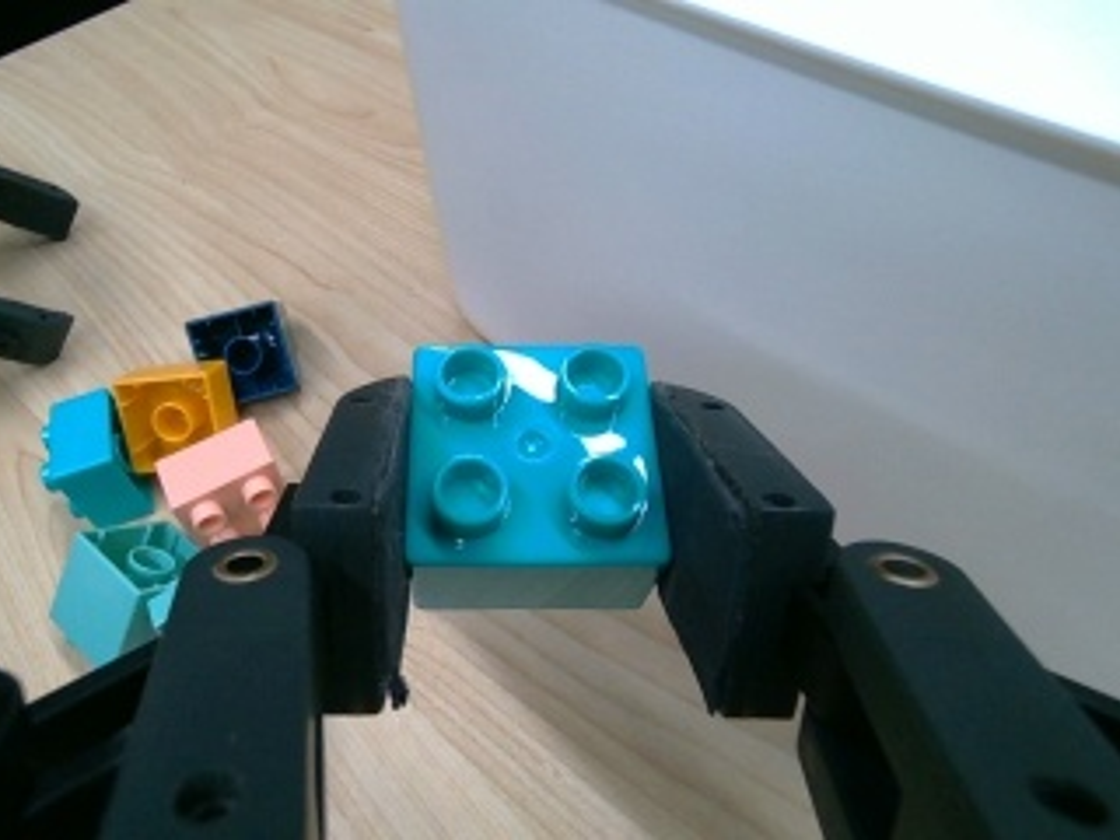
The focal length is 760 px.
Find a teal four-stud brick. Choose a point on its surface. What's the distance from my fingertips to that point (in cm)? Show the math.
Where the fingertips would meet: at (526, 478), depth: about 11.2 cm
Teal four-stud brick: at (533, 460), depth: about 10.3 cm
Forward = object depth - fingertip depth = 10.3 - 11.2 = -0.9 cm
Right of the fingertips: about 0.0 cm
Down from the fingertips: about -0.3 cm
Straight-line distance = sqrt(forward^2 + right^2 + down^2) = sqrt((-0.9)^2 + 0.0^2 + (-0.3)^2) = 0.9 cm
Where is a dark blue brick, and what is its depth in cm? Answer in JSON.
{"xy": [246, 355], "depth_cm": 27.3}
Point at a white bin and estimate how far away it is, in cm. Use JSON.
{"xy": [848, 225], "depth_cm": 12.1}
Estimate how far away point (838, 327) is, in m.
0.14
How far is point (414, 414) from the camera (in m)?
0.11
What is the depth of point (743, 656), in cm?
7.9
